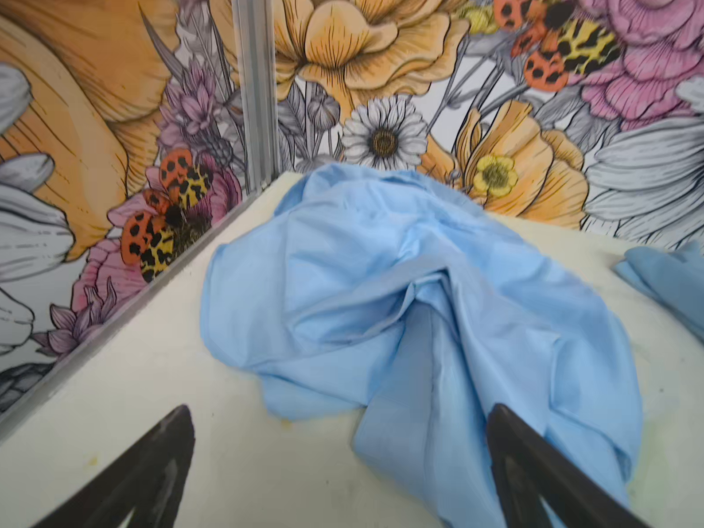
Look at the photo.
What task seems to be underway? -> The gripper seems to be about to handle or fold a crumpled piece of cloth.
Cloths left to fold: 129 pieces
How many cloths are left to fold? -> 129 pieces
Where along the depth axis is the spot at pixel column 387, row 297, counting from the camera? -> approx. 7.5 inches
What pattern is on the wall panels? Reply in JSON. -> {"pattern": "floral"}
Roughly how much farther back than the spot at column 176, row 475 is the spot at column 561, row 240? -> approx. 12.4 inches
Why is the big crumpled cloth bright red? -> It isn't red; the big crumpled cloth is light blue.
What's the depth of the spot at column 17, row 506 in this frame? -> approx. 5.9 inches
